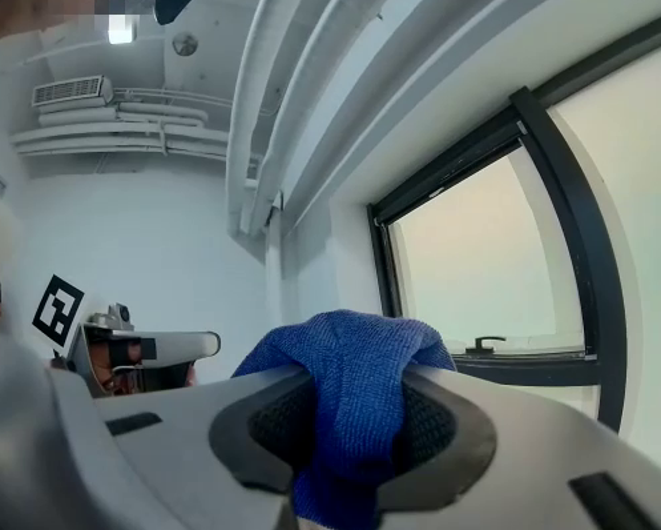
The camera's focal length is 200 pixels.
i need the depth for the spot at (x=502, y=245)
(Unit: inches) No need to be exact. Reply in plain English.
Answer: The spot at (x=502, y=245) is at a depth of 23 in.
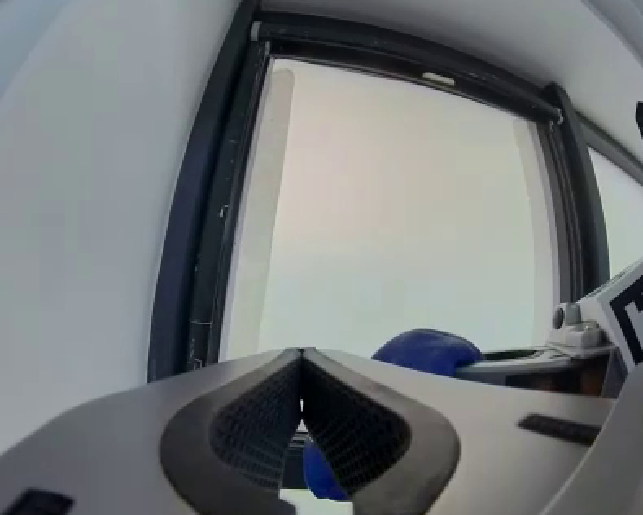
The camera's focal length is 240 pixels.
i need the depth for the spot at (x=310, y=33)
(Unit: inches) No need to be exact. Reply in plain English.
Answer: The spot at (x=310, y=33) is at a depth of 15 in.
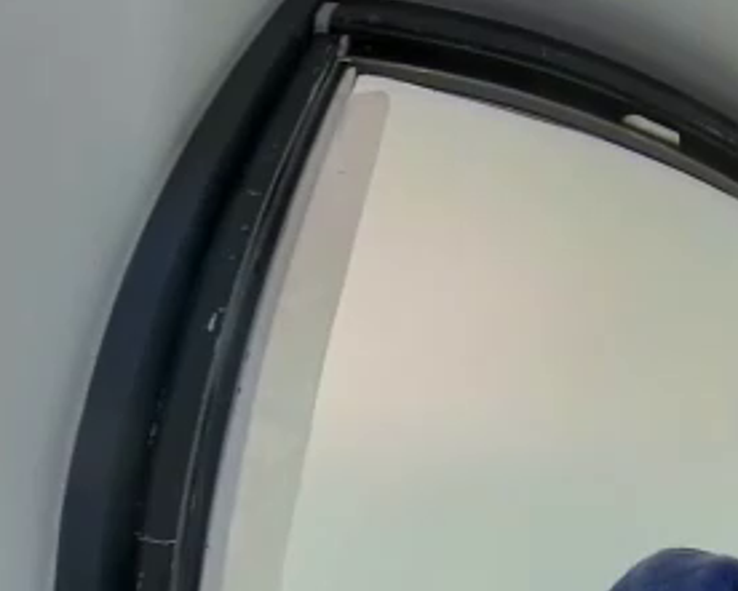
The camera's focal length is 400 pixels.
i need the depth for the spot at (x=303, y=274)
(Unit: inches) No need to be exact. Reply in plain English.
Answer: The spot at (x=303, y=274) is at a depth of 17 in.
